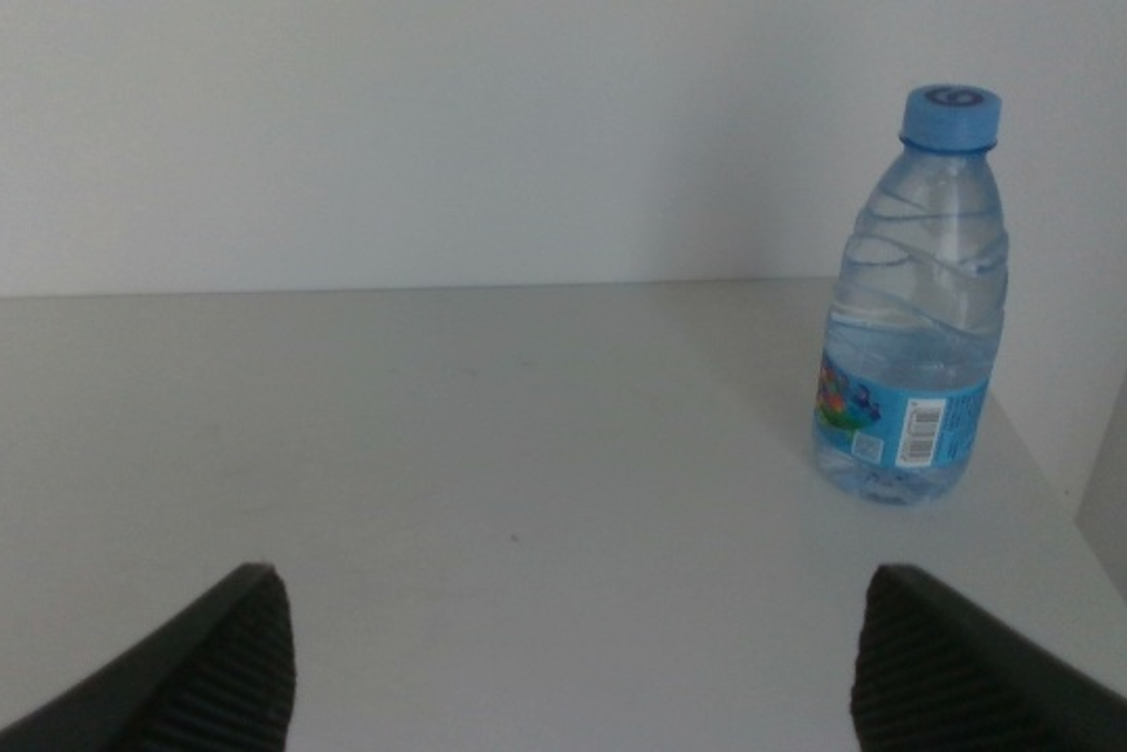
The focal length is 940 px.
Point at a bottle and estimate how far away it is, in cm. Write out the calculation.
Location: (915, 314)
Edge pixels: (880, 499), (962, 86)
Apparent size = √((962 − 880)² + (499 − 86)²) = 421 px
Physical size ≈ 16.6 cm
Depth = focal length × physical size ÷ apparent size = 940 × 16.6 ÷ 421 = 37.1 cm
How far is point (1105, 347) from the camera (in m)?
0.578
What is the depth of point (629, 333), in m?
0.533
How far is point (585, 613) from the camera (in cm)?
36.4
